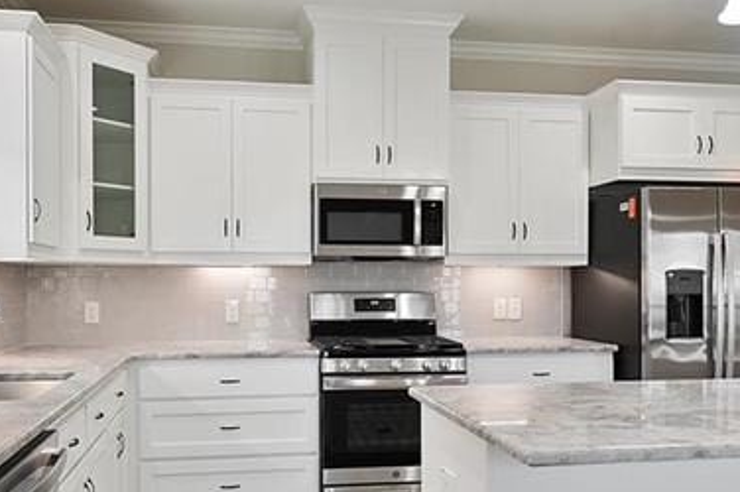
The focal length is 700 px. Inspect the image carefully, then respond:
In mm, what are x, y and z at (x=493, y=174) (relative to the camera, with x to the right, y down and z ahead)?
(686, -397, 4008)

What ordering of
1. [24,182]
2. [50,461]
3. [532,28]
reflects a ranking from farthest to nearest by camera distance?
[532,28]
[24,182]
[50,461]

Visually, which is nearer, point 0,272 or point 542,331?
point 0,272

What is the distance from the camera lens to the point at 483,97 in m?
4.00

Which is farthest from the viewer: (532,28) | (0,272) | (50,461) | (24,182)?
(532,28)

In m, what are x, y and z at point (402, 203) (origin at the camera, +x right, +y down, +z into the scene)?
(0.17, -0.22, 3.80)

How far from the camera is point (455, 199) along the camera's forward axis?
13.0 ft

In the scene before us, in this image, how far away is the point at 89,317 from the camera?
3.79 m

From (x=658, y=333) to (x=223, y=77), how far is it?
2.73m

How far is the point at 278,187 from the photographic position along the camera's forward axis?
373cm

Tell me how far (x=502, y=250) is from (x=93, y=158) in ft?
7.32

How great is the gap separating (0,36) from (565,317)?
3.37m

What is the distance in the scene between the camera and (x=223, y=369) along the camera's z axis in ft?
11.1

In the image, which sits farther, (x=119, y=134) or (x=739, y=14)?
(x=119, y=134)

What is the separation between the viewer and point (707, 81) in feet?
15.1

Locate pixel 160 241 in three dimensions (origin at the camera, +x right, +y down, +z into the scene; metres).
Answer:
(-1.09, -0.02, 3.59)

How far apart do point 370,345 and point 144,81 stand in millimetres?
1777

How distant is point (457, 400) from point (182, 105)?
242 cm

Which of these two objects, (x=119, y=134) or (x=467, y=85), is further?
(x=467, y=85)

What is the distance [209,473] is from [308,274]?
1268 millimetres

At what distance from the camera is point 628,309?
3.71 meters

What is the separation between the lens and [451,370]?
3519 mm

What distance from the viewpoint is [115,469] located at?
282cm
